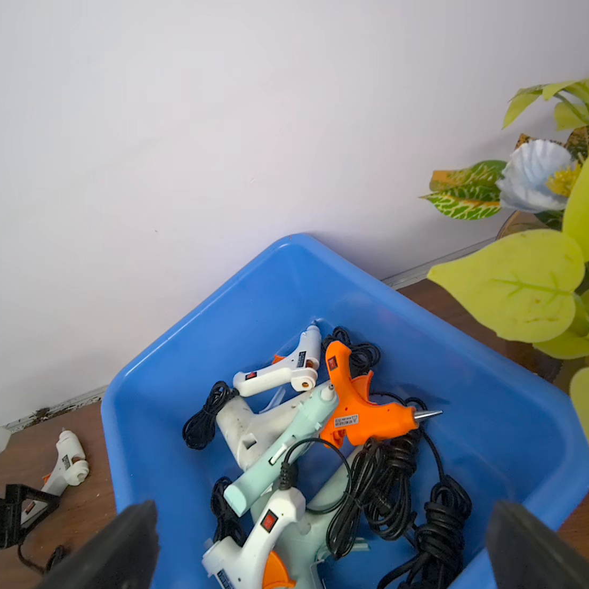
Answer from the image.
the blue storage box at 500,420 forward separation from the jaw tips along the gripper's axis - 151 millimetres.
the blue storage box at 500,420 left/right from fingers - Right 145 millimetres.
